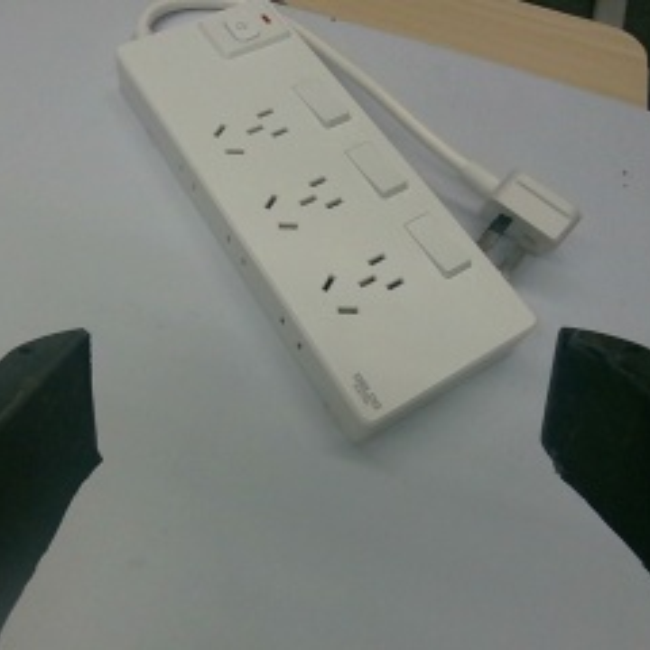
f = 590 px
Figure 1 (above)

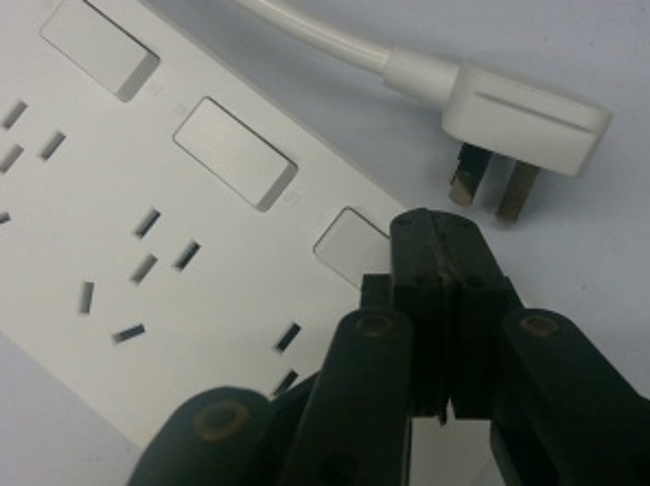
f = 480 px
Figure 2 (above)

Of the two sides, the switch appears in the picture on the left.
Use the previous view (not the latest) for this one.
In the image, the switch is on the right.
